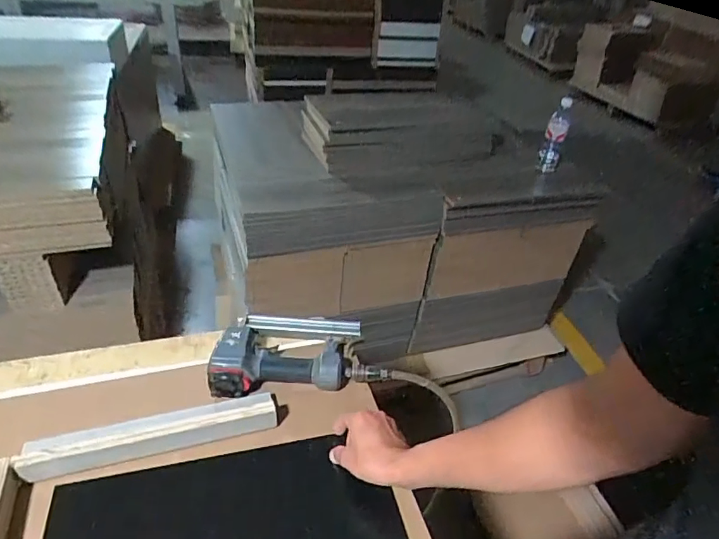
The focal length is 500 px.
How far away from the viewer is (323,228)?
1.233 meters

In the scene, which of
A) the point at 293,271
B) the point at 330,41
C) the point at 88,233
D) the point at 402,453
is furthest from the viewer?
the point at 330,41

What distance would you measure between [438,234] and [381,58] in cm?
77.8

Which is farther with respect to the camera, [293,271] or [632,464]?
[293,271]

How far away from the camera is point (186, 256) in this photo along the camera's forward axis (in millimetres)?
2294

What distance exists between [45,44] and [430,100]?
141.3cm

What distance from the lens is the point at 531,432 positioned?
43.6 cm

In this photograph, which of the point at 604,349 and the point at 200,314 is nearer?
the point at 604,349

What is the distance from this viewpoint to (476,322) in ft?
5.322

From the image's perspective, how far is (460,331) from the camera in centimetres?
163.3

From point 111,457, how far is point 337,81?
1.621 metres

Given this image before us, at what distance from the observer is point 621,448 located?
0.395m

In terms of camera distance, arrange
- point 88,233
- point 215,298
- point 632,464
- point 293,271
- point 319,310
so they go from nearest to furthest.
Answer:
point 632,464 → point 88,233 → point 293,271 → point 319,310 → point 215,298

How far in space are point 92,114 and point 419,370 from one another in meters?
1.277

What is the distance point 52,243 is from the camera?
43.43 inches

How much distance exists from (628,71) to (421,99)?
1528mm

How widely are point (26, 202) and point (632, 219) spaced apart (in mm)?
1597

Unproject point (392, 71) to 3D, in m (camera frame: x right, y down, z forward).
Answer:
(0.124, -0.738, 1.864)

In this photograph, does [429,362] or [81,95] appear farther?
[429,362]

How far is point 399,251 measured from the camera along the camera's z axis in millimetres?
1354

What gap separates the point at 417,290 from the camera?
1.475 metres

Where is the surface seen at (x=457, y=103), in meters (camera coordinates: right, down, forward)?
(0.283, -0.478, 1.438)

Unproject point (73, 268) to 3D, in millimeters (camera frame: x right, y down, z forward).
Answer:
(-681, -2, 1190)
